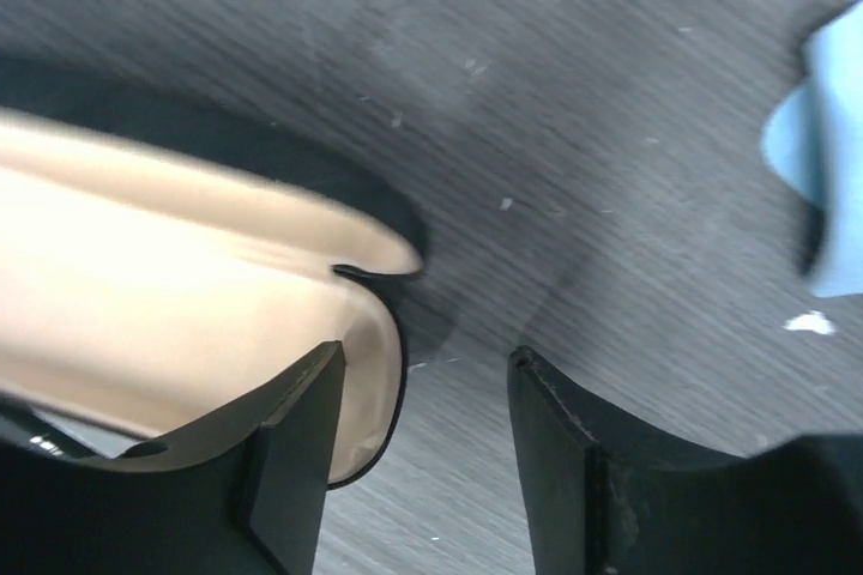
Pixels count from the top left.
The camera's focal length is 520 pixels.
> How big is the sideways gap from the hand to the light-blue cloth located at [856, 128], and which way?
Right 0.085 m.
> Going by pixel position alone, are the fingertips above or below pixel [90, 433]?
Above.
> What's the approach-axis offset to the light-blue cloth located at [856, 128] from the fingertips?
0.005 m.
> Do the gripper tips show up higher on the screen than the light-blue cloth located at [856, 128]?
No.
